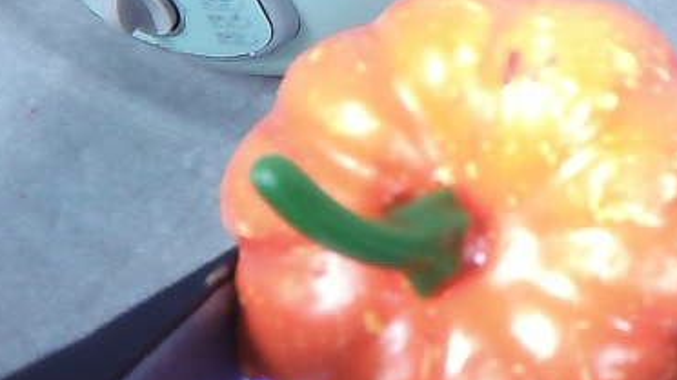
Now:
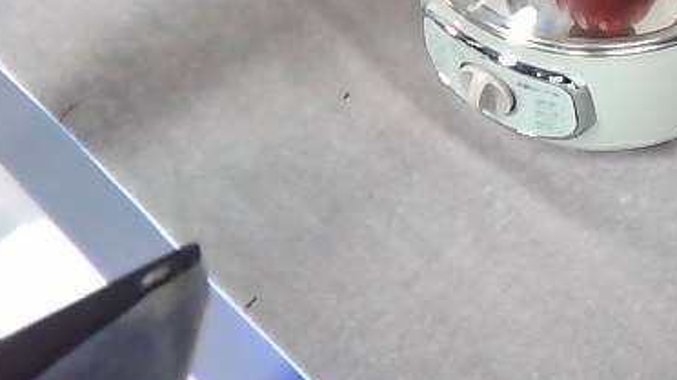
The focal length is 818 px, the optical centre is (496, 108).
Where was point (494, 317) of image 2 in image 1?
hidden
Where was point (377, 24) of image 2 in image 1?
out of view
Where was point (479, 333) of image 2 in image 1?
hidden
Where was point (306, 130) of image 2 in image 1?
out of view
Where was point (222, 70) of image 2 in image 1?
out of view
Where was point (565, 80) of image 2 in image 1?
out of view
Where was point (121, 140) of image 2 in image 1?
out of view
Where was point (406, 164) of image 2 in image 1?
[72, 144]
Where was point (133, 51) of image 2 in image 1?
out of view
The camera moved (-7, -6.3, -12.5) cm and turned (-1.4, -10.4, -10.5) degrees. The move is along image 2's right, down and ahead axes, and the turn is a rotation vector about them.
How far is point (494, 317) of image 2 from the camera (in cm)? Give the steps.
In image 1: hidden, so can't triangulate
Estimated depth ≈ 50.5 cm
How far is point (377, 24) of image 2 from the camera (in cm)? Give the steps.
In image 1: out of view, so can't triangulate
Estimated depth ≈ 62.2 cm
